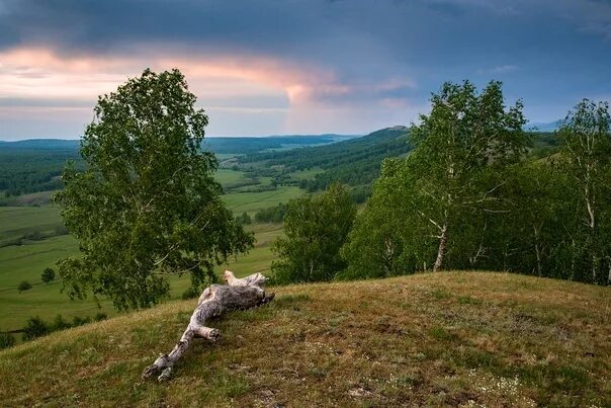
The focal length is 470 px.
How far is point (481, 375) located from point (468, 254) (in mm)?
37997

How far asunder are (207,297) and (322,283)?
11651 mm

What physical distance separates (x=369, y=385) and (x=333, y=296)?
10.7m

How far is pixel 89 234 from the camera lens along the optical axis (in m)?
34.5

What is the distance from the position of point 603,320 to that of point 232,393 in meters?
18.6

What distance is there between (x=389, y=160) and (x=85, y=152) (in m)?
30.4

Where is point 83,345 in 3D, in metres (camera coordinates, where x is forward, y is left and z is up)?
(19.36, 9.22, -5.88)

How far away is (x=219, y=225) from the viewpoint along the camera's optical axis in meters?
36.8

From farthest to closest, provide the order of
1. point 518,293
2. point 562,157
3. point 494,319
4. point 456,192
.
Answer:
1. point 562,157
2. point 456,192
3. point 518,293
4. point 494,319

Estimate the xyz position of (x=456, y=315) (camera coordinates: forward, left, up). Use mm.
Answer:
(22516, -7303, -5374)

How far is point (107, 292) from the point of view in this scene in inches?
1326

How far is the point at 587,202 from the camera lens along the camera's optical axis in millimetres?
49000

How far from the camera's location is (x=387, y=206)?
47.4m

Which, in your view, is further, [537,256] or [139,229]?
[537,256]

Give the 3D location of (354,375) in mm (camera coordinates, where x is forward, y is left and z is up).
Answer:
(15312, -1611, -5615)

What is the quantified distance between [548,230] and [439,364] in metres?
44.4

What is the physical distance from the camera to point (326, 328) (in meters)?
19.6

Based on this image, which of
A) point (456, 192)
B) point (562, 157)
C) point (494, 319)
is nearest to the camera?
point (494, 319)

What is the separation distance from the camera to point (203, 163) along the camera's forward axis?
124 feet

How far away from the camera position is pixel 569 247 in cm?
5059

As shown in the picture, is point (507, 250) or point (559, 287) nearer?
point (559, 287)

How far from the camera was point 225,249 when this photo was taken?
37531mm

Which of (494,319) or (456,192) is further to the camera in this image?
(456,192)
